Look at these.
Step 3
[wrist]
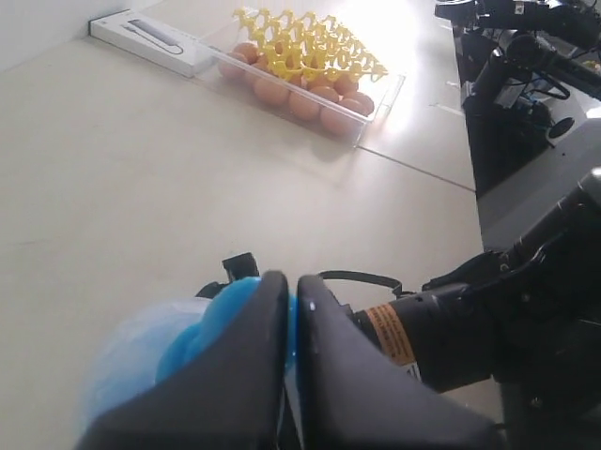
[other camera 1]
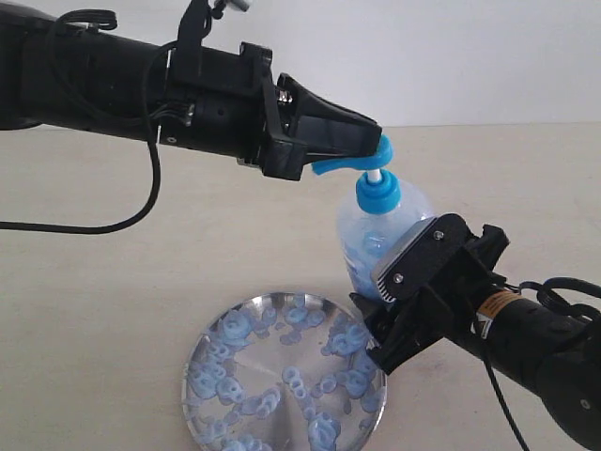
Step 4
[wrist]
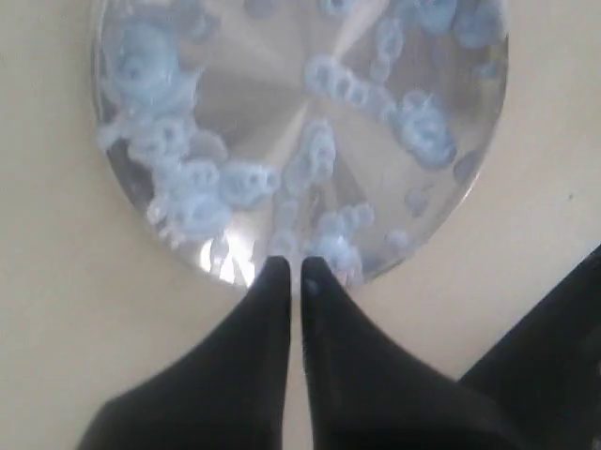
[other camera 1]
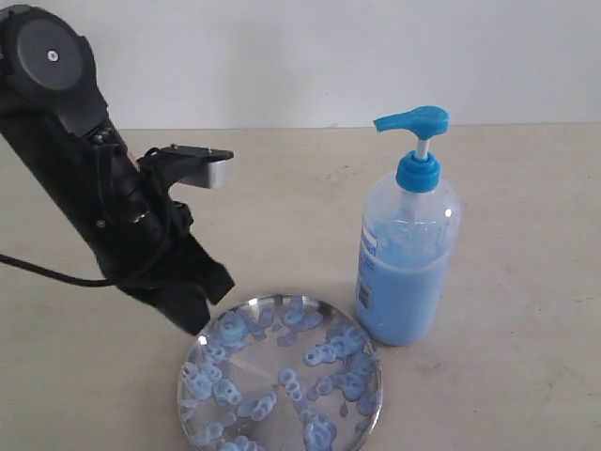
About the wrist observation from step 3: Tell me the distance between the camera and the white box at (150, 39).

72.8 cm.

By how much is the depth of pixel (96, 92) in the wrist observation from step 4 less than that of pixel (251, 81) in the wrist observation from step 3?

52.2 cm.

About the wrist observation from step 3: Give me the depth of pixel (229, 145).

60.9 cm.

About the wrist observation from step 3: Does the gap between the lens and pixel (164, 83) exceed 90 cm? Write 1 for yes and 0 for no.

0

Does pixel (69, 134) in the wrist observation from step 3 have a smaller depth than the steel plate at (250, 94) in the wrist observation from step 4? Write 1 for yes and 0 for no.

0

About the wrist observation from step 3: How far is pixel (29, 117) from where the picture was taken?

54.1 cm.

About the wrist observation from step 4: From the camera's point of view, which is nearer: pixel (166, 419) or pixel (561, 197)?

Pixel (166, 419).

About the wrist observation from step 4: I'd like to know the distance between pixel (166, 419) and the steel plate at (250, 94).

18.2 cm.

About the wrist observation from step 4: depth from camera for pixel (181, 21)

20.3 cm.

